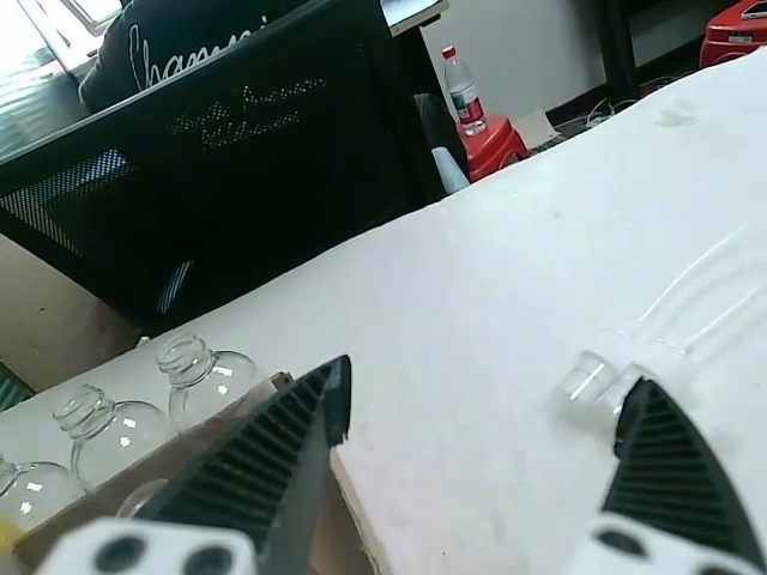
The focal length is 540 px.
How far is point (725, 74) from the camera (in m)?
0.462
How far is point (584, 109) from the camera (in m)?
2.302
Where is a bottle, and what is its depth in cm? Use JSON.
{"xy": [113, 434], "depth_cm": 21.9}
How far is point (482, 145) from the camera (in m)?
1.507
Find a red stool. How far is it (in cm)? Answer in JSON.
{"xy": [499, 146], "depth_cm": 155.1}
